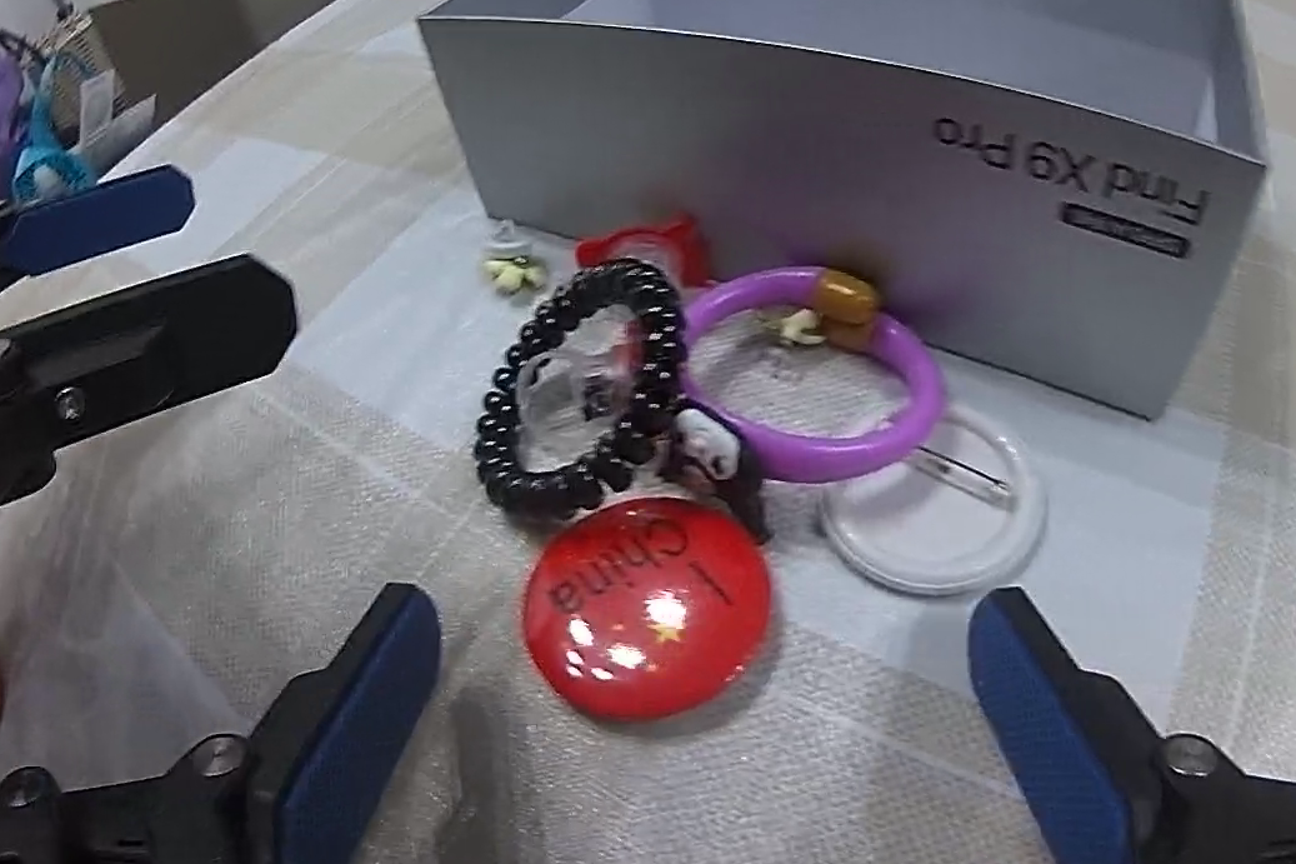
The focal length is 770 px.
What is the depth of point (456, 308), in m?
0.19
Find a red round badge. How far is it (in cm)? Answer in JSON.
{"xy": [648, 599], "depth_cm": 12.3}
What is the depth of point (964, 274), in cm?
14.1
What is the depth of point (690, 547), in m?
0.13
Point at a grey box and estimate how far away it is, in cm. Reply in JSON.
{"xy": [1009, 125], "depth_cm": 11.3}
